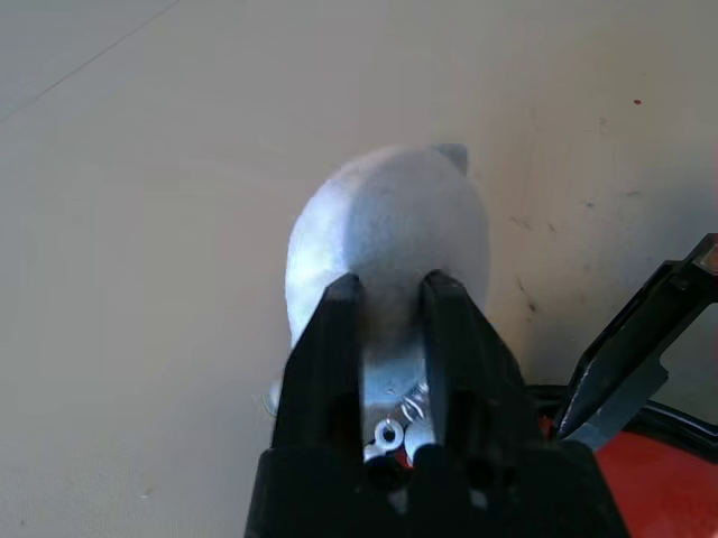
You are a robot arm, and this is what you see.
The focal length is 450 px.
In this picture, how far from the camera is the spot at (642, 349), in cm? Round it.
About 12 cm.
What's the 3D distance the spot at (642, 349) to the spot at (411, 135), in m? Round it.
About 0.17 m.
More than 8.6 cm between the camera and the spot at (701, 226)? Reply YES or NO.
YES.
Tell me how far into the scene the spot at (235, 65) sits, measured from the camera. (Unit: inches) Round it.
About 12 in.
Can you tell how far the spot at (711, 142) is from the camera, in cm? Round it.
About 24 cm.
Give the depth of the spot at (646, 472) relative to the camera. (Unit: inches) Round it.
About 6 in.
